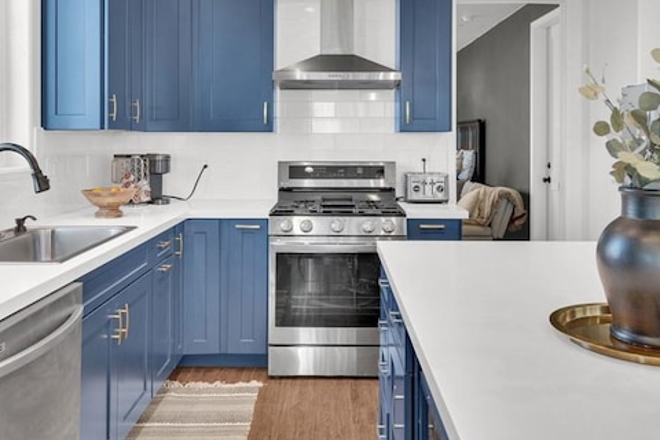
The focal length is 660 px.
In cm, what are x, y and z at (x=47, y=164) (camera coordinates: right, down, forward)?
(-140, -28, 326)

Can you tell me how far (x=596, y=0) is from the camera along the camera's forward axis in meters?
4.73

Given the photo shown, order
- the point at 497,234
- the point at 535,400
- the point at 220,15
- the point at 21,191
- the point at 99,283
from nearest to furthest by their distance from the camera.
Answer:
1. the point at 535,400
2. the point at 99,283
3. the point at 21,191
4. the point at 220,15
5. the point at 497,234

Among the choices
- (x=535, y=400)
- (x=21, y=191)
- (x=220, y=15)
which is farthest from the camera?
(x=220, y=15)

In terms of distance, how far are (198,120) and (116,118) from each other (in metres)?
0.66

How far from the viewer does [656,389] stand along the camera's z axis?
913 millimetres

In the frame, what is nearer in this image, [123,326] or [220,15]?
[123,326]

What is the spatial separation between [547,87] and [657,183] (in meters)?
5.18

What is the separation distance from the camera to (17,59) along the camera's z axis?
10.0ft

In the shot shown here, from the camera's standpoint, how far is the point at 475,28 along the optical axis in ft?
25.2

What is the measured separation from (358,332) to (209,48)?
188 cm

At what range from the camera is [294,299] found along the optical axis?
3598 mm

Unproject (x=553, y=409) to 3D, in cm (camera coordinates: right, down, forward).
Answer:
(29, 24, 85)

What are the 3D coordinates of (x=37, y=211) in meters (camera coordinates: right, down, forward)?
(-1.37, -0.04, 3.10)

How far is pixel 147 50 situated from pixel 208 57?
1.18ft

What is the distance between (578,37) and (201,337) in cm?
348

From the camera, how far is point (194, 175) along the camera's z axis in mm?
4291

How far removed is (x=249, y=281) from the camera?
366 centimetres

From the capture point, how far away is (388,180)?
165 inches

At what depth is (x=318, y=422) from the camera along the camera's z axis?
301 centimetres

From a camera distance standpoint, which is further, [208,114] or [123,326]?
[208,114]

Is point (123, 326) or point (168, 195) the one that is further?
point (168, 195)

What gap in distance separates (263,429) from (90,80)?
1845mm
